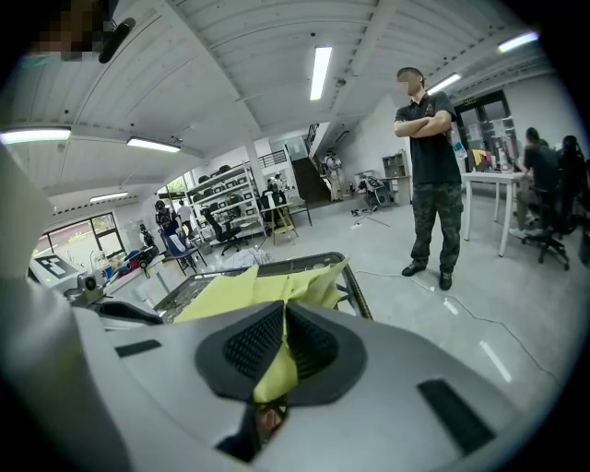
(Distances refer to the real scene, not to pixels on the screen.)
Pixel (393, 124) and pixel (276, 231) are 3.7m apart.
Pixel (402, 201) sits 2.7m from the camera.
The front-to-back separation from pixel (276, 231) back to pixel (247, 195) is 0.8m.
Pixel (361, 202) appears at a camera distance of 3.4m.
